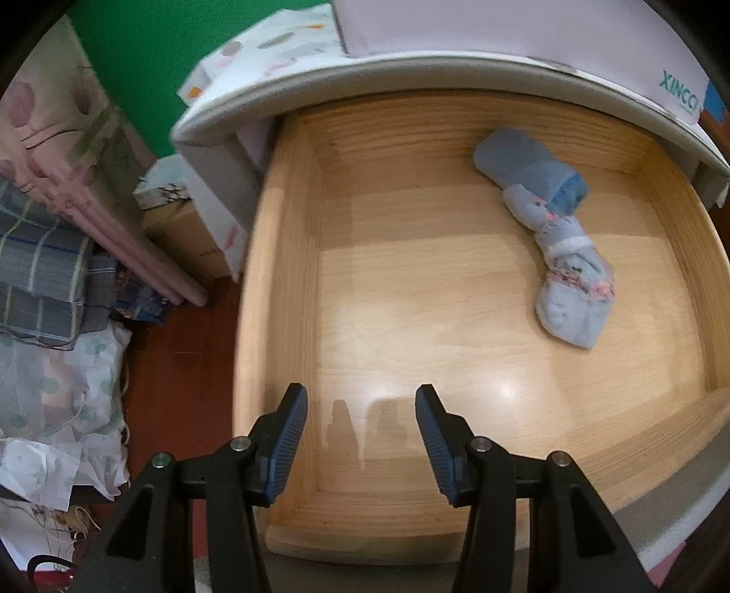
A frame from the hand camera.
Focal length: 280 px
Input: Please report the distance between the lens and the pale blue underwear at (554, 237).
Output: about 141 millimeters
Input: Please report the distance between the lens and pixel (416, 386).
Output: about 160 millimeters
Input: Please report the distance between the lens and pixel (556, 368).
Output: about 146 millimeters
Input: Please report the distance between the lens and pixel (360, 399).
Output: about 163 millimeters
